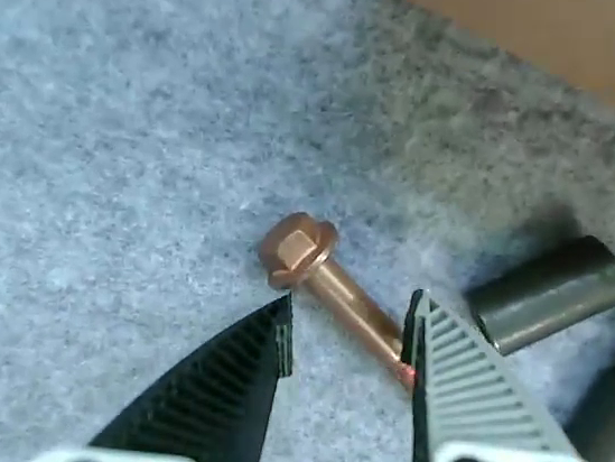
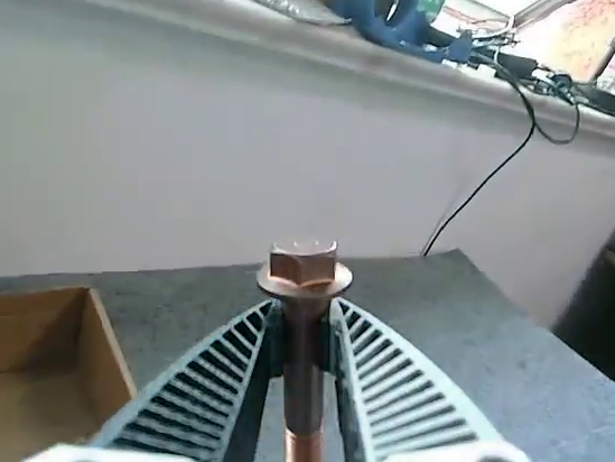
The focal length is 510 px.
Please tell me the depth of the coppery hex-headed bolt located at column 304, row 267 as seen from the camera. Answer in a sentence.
That's 11.5 cm.
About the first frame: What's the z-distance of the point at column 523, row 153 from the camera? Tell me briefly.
Roughly 11.8 cm.
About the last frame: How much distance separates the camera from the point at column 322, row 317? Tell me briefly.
Maybe 12.2 cm.
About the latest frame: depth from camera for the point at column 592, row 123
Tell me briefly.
80.1 cm or so.
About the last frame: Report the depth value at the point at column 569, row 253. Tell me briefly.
102.7 cm or so.
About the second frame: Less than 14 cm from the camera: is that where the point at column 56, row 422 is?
no
